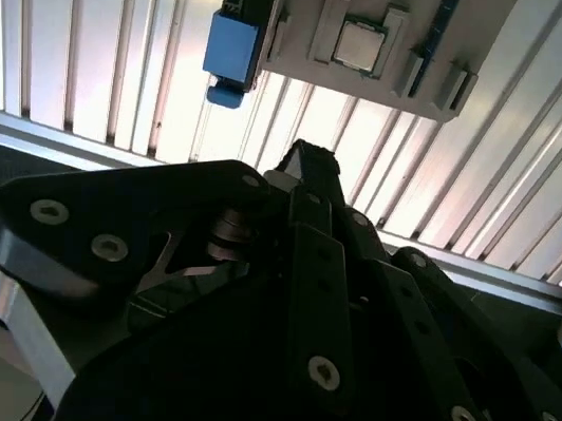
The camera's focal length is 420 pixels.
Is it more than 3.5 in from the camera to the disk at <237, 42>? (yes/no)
Yes.
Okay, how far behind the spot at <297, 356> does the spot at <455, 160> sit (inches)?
12.5
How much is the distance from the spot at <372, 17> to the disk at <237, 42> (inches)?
6.8
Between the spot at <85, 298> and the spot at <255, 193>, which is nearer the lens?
spot at <85, 298>
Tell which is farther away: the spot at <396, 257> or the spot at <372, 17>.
spot at <372, 17>
